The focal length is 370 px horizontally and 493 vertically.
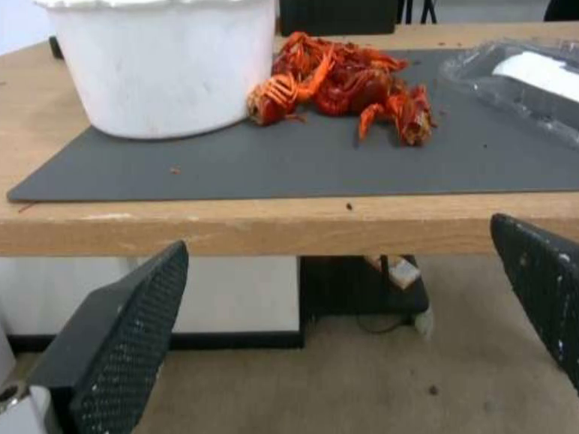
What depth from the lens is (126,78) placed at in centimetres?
29.8

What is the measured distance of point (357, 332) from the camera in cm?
121.8

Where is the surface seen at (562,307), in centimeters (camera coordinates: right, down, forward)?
(6.4, 1.6, 8.2)

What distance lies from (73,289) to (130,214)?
3.560 ft

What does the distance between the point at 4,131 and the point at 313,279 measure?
1.036m

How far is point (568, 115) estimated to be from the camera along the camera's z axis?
0.984 ft

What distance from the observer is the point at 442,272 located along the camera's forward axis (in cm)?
140.6

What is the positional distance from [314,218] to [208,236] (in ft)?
0.223

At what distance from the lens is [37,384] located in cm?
6.8

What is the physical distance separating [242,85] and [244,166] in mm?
79

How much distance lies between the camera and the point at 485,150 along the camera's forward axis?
0.286 m

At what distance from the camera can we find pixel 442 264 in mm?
1444

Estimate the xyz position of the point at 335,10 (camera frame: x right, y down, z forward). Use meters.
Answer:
(0.089, -0.297, 0.691)

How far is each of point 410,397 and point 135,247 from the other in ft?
3.229

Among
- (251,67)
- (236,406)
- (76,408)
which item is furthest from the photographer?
(236,406)

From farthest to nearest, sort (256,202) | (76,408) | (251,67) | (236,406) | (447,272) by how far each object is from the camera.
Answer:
(447,272), (236,406), (251,67), (256,202), (76,408)

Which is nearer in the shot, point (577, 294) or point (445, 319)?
point (577, 294)

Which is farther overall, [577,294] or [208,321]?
[208,321]

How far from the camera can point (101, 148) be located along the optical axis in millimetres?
320

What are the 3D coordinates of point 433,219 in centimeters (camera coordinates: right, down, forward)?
(8.9, 0.1, 22.2)

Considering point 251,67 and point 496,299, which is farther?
point 496,299

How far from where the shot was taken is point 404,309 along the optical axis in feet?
3.920

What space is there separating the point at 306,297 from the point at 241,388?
1.009 ft
